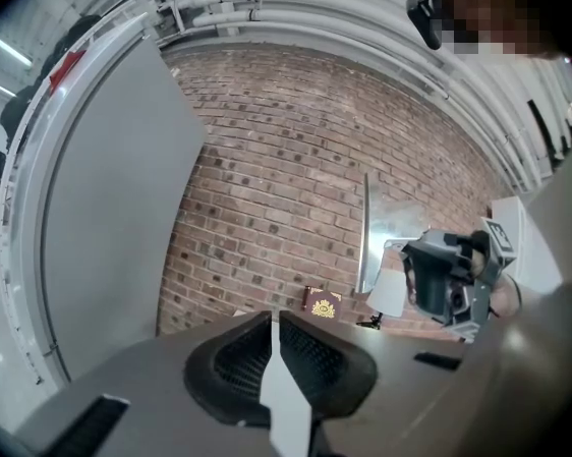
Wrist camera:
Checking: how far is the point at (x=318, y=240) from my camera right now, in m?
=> About 0.665 m
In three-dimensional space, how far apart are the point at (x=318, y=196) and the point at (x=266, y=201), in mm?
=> About 231 mm
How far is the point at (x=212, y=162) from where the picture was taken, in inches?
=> About 25.8 in
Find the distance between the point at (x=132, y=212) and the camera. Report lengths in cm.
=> About 33.3 cm
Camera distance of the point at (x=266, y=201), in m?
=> About 0.661 m
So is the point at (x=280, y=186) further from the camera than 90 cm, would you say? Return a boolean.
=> False
